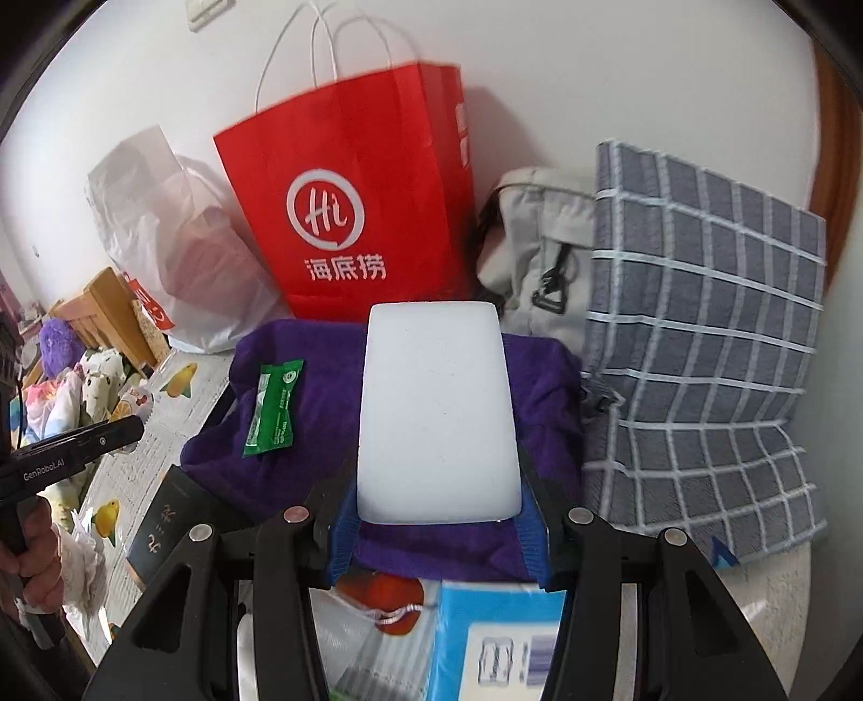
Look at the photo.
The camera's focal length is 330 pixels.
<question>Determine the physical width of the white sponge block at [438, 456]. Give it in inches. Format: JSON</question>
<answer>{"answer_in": 2}</answer>
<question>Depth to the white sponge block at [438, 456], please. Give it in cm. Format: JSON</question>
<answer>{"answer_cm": 10}</answer>
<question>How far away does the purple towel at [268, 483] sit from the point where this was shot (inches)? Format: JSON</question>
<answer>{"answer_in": 10}</answer>
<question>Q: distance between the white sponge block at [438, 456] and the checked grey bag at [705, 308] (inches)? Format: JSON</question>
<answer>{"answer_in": 9}</answer>
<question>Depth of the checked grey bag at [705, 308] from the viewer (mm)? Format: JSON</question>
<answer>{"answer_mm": 183}</answer>
